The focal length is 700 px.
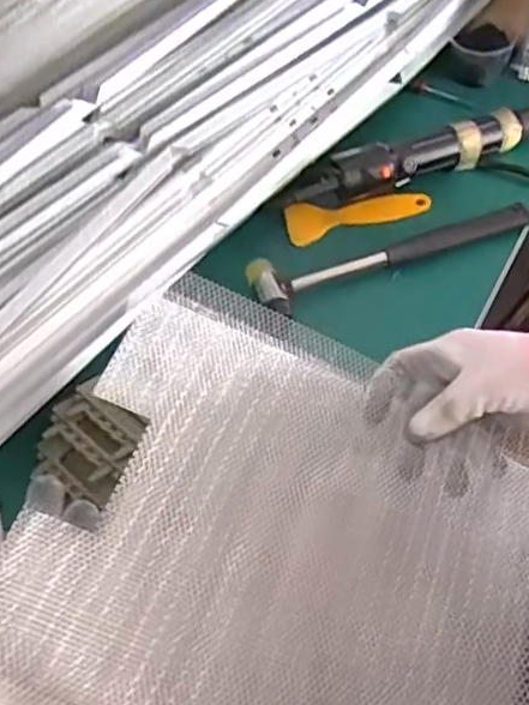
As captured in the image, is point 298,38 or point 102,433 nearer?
point 102,433

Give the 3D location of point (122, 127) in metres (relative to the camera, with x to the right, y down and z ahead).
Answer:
(-0.109, -0.178, 0.573)

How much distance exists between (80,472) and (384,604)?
23.1 cm

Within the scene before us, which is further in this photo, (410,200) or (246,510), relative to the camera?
(410,200)

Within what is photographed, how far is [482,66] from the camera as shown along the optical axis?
0.673m

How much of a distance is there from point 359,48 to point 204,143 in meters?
0.182

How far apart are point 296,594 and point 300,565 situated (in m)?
0.018

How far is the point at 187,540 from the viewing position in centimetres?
44.3

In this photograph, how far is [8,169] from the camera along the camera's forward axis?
571 mm

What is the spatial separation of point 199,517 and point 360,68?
1.428 feet

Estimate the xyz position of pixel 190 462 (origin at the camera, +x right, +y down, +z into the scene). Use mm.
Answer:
(-46, 72, 461)

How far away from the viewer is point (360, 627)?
0.427 m

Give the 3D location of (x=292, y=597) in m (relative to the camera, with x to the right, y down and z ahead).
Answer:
(0.019, 0.154, 0.436)

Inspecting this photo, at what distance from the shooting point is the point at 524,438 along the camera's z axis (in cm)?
45.4

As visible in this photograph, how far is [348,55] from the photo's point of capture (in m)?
0.629

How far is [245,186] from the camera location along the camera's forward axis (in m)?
0.579

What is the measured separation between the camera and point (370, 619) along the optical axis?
0.429m

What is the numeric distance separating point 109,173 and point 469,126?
0.314 metres

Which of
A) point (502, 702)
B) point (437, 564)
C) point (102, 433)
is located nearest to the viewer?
point (502, 702)

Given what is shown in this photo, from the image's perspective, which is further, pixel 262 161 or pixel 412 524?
pixel 262 161

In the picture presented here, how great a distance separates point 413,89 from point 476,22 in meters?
0.092

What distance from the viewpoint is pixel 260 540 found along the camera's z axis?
0.450m

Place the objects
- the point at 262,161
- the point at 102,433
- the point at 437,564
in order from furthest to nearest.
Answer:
1. the point at 262,161
2. the point at 102,433
3. the point at 437,564
